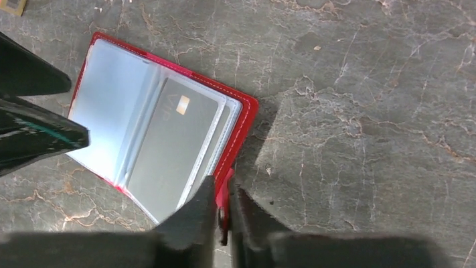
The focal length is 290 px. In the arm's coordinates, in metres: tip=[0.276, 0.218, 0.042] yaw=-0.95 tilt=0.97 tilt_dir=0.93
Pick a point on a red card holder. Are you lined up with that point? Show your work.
Red card holder: at (249, 103)
Spot straight below the gripper: (245, 175)
Offset right in the image ≈ 0.006 m
Offset up in the image ≈ 0.043 m
Image right, in the arm's axes = (cos(yaw), sin(yaw)) = (cos(-0.95), sin(-0.95)) = (0.582, -0.813)
Image up, in the arm's axes = (-sin(yaw), cos(yaw)) = (0.813, 0.582)
Move = offset right * image right + offset up * image up = 0.006 * (0.582, -0.813) + 0.043 * (0.813, 0.582) = (0.038, 0.020) m
Target = tip + move = (0.276, 0.218) + (0.038, 0.020) = (0.314, 0.238) m
Length of the move = sqrt(0.038^2 + 0.020^2) = 0.043 m
Lined up (within 0.02 m)? 0.043 >= 0.02, so no
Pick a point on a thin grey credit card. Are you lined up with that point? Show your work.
Thin grey credit card: at (182, 120)
Spot straight below the gripper: (245, 175)
Offset right in the image ≈ -0.039 m
Offset up in the image ≈ 0.035 m
Image right, in the arm's axes = (cos(yaw), sin(yaw)) = (cos(-0.95), sin(-0.95)) = (0.582, -0.813)
Image up, in the arm's axes = (-sin(yaw), cos(yaw)) = (0.813, 0.582)
Move = offset right * image right + offset up * image up = -0.039 * (0.582, -0.813) + 0.035 * (0.813, 0.582) = (0.006, 0.052) m
Target = tip + move = (0.276, 0.218) + (0.006, 0.052) = (0.282, 0.270) m
Length of the move = sqrt(0.006^2 + 0.052^2) = 0.052 m
Lined up (within 0.02 m)? 0.052 >= 0.02, so no
